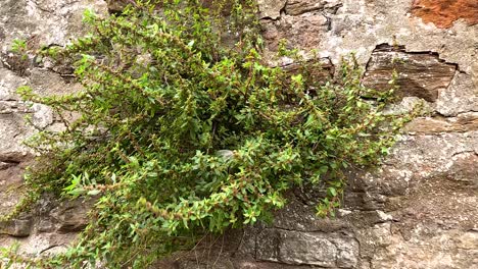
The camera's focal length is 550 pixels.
Q: how long is the weathered stone block at pixel 409,71 actually, not in the image
[cm] Say it as you would aloud.
A: Twenty centimetres.
